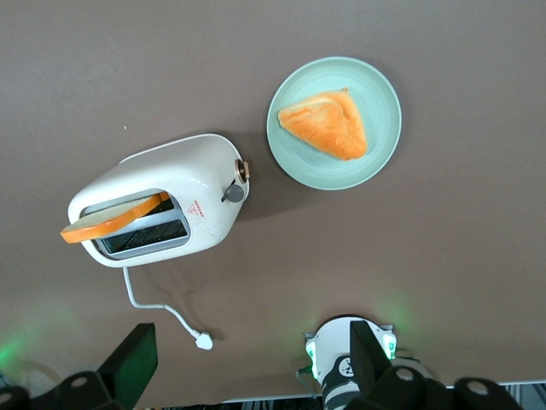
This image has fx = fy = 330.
Prompt: To move the view from the toast over to the small grey button at (233,195), should the camera pan left or right?
Response: left

Prompt: If the toast is dragged toward the small grey button at (233,195), which side of the toast leads, left or right?
Response: left

Prompt: Relative to the toaster, does the gripper go away from or toward it when sliding slightly right in the camera's view?
Response: away from

